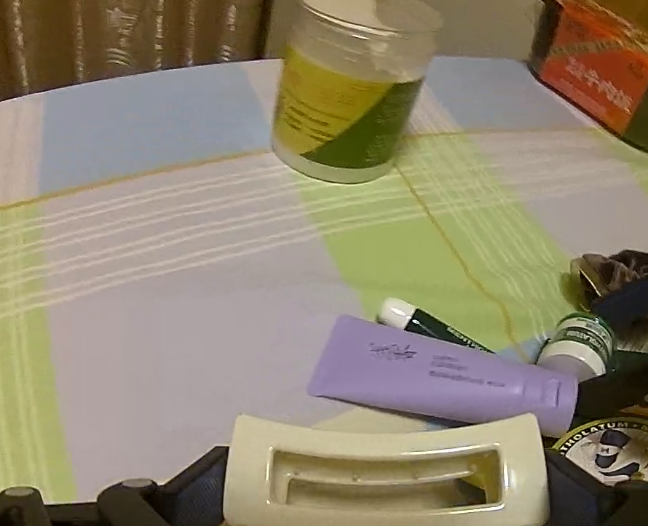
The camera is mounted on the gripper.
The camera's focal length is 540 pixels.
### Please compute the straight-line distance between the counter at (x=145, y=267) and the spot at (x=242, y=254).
0.047 metres.

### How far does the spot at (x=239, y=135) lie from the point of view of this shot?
0.329 metres.

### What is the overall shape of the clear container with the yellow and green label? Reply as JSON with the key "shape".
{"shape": "cylinder"}

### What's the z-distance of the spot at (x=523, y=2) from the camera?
0.579 metres.

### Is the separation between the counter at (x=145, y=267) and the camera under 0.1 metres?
No.

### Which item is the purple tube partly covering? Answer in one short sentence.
The purple tube is partly covering a dark tube with a white cap.

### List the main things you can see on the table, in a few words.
Labelled clear jar, purple tube, dark white-capped tube, small white bottle, red and green box

